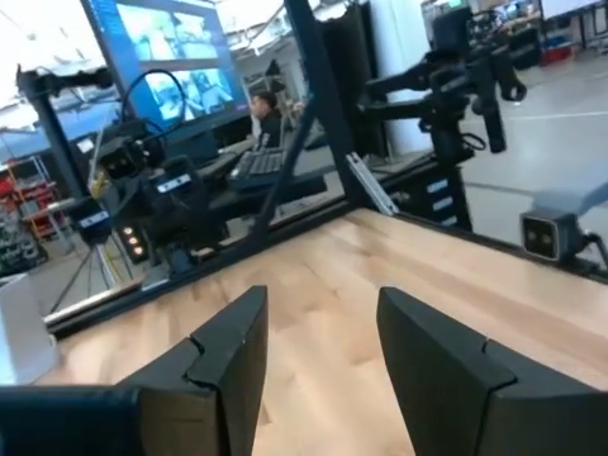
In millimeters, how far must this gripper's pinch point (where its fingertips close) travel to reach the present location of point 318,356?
254

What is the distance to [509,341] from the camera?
0.299m

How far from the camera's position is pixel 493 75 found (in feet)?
2.282

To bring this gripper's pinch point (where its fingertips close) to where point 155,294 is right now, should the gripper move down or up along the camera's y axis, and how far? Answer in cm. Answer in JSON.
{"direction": "down", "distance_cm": 7.4}

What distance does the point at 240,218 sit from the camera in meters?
0.763

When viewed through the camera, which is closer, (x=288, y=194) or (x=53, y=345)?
(x=53, y=345)

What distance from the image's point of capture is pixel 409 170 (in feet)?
2.586

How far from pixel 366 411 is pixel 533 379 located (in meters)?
0.243

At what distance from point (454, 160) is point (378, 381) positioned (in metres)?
0.624

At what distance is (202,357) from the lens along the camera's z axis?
0.217 ft

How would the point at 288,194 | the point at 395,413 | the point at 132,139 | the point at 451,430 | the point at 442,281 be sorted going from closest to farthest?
the point at 451,430 → the point at 395,413 → the point at 442,281 → the point at 132,139 → the point at 288,194

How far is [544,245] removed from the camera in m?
0.398

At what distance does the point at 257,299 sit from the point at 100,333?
49.4 centimetres

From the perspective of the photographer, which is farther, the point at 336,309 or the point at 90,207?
the point at 90,207

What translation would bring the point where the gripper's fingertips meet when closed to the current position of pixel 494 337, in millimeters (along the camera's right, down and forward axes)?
(135, 61, 197)

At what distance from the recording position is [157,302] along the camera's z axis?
54.4 centimetres

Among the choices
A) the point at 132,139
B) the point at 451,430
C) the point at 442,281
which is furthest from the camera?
the point at 132,139

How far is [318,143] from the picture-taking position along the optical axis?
821 millimetres

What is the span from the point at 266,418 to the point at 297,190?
53.0 cm

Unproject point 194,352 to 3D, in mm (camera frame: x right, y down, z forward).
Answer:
(-18, 21, 68)

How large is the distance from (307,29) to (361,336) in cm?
57.4

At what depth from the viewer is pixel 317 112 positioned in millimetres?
759

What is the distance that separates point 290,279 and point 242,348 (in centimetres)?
41.9

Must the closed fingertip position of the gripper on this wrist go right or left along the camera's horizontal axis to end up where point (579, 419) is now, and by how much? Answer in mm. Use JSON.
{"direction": "right", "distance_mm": 24}

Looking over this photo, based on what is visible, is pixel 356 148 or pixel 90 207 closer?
pixel 90 207

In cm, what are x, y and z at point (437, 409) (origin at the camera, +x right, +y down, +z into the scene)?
(2.4, 3.3, 7.5)

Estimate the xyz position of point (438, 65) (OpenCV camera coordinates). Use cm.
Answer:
(25.2, -30.5, 77.9)
